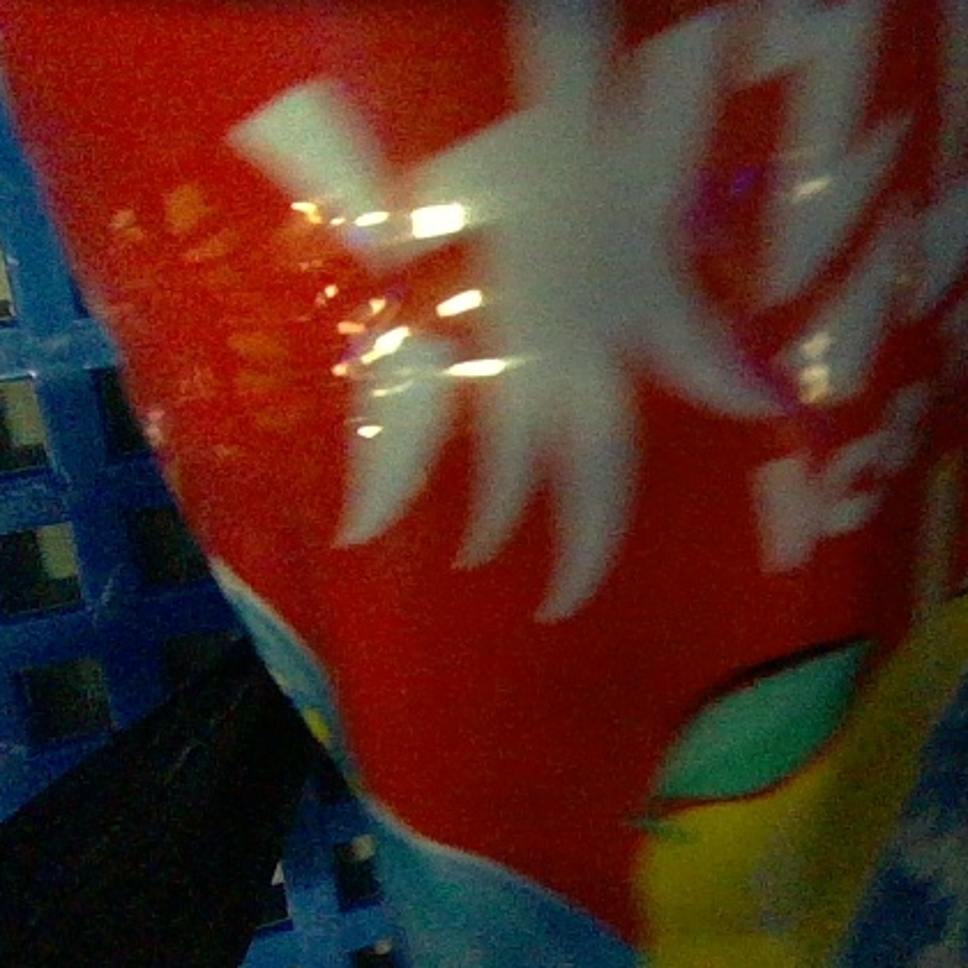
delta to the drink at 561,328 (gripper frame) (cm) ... 1 left, then 4 up, then 2 back
